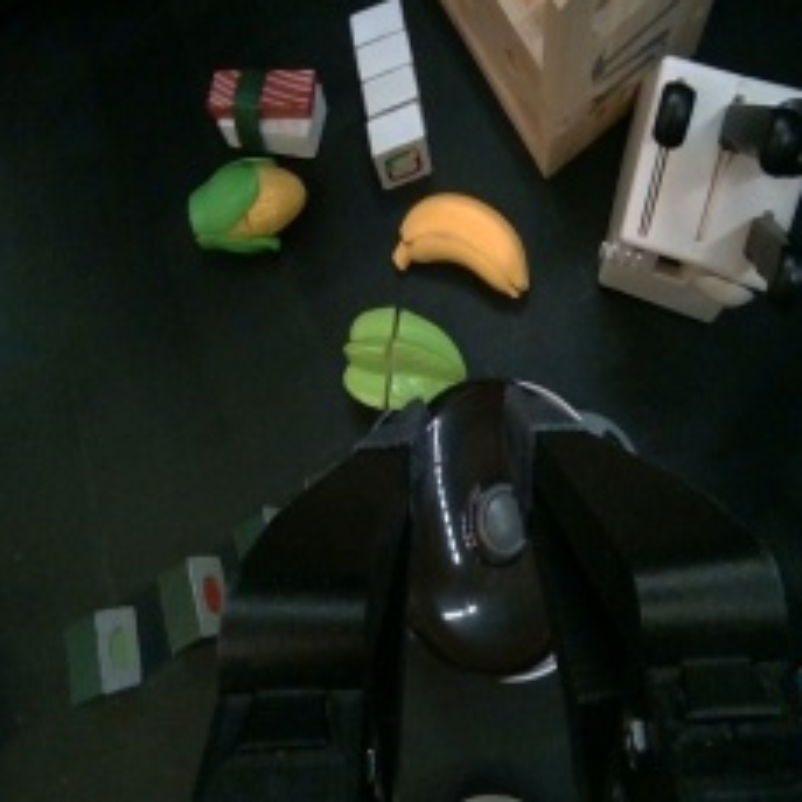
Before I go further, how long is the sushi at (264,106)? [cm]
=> approx. 7.6 centimeters
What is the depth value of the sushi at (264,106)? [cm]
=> approx. 36.9 centimeters
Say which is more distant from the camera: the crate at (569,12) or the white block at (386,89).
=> the white block
